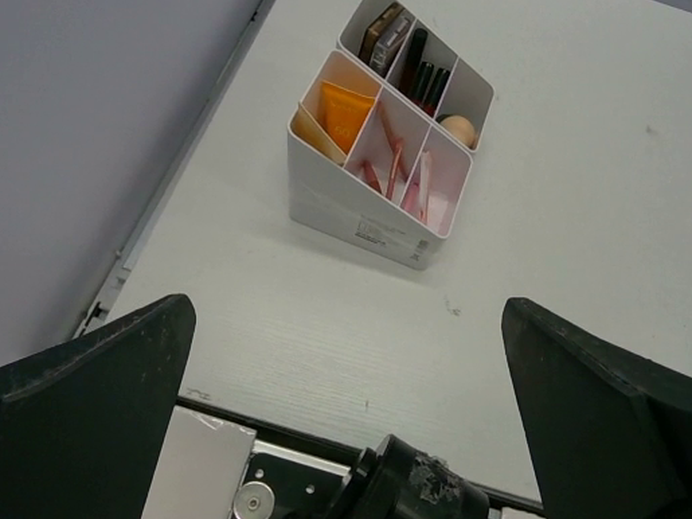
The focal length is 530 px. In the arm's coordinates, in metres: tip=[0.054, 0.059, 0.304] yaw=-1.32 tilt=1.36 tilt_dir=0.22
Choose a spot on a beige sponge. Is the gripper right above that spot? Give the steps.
Beige sponge: at (457, 129)
Spot straight below the gripper: (306, 436)
Gap right in the picture ≈ 0.123 m
Gap up in the picture ≈ 0.270 m
Picture right, in the arm's axes = (cos(yaw), sin(yaw)) = (cos(-1.32), sin(-1.32)) = (0.248, -0.969)
Picture up, in the arm's axes = (-sin(yaw), cos(yaw)) = (0.969, 0.248)
Move = gap right · picture right + gap up · picture up = 0.123 · (0.248, -0.969) + 0.270 · (0.969, 0.248) = (0.292, -0.052) m
Target = tip + move = (0.054, 0.059) + (0.292, -0.052) = (0.346, 0.007) m
Distance to move = √(0.292² + (-0.052)²) = 0.297 m
Lined up (within 0.02 m)? 0.297 ≥ 0.02, so no
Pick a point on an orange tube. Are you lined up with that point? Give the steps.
Orange tube: at (344, 113)
Spot straight below the gripper: (306, 436)
Gap right in the picture ≈ 0.013 m
Gap up in the picture ≈ 0.243 m
Picture right, in the arm's axes = (cos(yaw), sin(yaw)) = (cos(-1.32), sin(-1.32)) = (0.248, -0.969)
Picture up, in the arm's axes = (-sin(yaw), cos(yaw)) = (0.969, 0.248)
Move = gap right · picture right + gap up · picture up = 0.013 · (0.248, -0.969) + 0.243 · (0.969, 0.248) = (0.239, 0.048) m
Target = tip + move = (0.054, 0.059) + (0.239, 0.048) = (0.293, 0.107) m
Distance to move = √(0.239² + 0.048²) = 0.244 m
Lined up (within 0.02 m)? 0.244 ≥ 0.02, so no
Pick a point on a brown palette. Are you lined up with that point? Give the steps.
Brown palette: at (384, 35)
Spot straight below the gripper: (306, 436)
Gap right in the picture ≈ 0.042 m
Gap up in the picture ≈ 0.303 m
Picture right, in the arm's axes = (cos(yaw), sin(yaw)) = (cos(-1.32), sin(-1.32)) = (0.248, -0.969)
Picture up, in the arm's axes = (-sin(yaw), cos(yaw)) = (0.969, 0.248)
Move = gap right · picture right + gap up · picture up = 0.042 · (0.248, -0.969) + 0.303 · (0.969, 0.248) = (0.304, 0.034) m
Target = tip + move = (0.054, 0.059) + (0.304, 0.034) = (0.358, 0.093) m
Distance to move = √(0.304² + 0.034²) = 0.306 m
Lined up (within 0.02 m)? 0.306 ≥ 0.02, so no
